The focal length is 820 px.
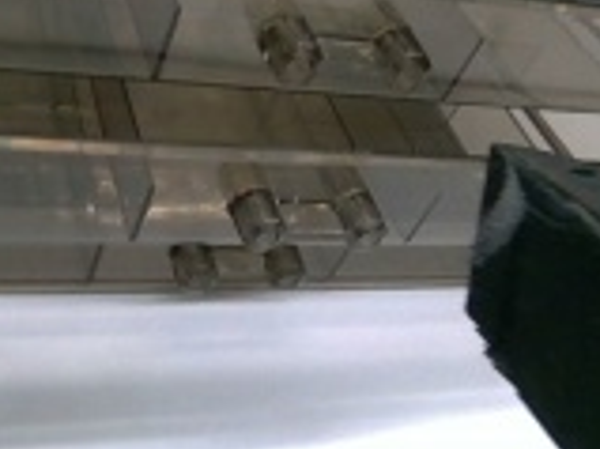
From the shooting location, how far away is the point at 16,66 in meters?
0.15

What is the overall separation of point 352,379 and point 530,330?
0.12 meters

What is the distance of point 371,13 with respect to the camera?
0.558 feet

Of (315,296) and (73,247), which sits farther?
(315,296)

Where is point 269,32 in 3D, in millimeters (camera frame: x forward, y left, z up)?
(163, 6, 38)

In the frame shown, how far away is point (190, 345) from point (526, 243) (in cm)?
12.3

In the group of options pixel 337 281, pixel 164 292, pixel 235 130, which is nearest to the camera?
pixel 235 130

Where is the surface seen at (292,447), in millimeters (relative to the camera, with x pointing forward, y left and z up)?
(200, 3, -53)

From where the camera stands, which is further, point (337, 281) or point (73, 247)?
point (337, 281)

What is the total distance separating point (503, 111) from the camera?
0.21 m

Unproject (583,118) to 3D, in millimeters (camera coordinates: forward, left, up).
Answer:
(222, -70, 27)

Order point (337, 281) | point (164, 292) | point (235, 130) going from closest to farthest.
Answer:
point (235, 130)
point (164, 292)
point (337, 281)

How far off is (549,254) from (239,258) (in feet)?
0.41

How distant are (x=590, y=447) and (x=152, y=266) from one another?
0.13m

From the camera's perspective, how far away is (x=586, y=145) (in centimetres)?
23.1

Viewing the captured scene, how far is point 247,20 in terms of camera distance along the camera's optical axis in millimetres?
161

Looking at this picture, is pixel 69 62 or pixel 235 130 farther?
pixel 235 130

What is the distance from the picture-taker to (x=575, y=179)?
102 mm

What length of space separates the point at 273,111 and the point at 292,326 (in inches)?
2.55

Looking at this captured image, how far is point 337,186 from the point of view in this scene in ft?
0.61

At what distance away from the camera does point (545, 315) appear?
9.8 centimetres

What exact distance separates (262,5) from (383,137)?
5.3cm

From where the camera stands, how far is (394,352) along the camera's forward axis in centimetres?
23.1
